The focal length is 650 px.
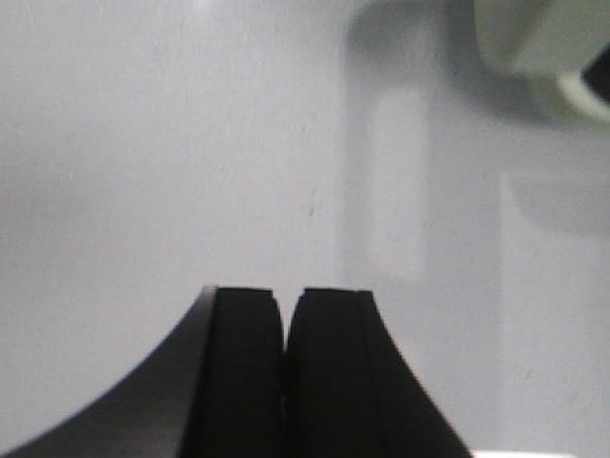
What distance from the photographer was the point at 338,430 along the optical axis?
7.9 centimetres

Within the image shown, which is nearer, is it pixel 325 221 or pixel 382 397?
pixel 382 397

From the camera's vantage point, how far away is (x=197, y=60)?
32.1 cm

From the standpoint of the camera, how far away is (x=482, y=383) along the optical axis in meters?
0.32

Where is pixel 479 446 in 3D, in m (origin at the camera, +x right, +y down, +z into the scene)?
(0.082, 0.102, 0.316)

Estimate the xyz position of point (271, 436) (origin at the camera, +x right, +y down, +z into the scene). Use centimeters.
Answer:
(-0.4, 2.5, 7.9)

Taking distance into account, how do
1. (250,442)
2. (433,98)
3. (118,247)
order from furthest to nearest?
(433,98), (118,247), (250,442)

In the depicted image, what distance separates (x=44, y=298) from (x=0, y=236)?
0.118ft

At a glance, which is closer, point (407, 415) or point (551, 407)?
point (407, 415)

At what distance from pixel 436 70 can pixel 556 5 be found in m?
0.16

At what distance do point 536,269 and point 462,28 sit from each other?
129 mm

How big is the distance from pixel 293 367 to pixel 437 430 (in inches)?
0.96

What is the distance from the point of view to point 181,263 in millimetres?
309

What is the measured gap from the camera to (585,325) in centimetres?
32.7

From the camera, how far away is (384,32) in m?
0.33

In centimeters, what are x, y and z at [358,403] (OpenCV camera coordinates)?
(0.7, 2.2, 8.5)

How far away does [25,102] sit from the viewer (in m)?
0.31

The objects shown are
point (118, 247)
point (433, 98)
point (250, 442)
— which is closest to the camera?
point (250, 442)

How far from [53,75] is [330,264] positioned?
165 millimetres

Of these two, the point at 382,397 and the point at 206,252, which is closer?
the point at 382,397

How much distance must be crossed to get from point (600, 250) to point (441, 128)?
0.326 ft

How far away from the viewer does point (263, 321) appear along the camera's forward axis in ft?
0.35

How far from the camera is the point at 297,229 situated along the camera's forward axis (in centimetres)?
31.7
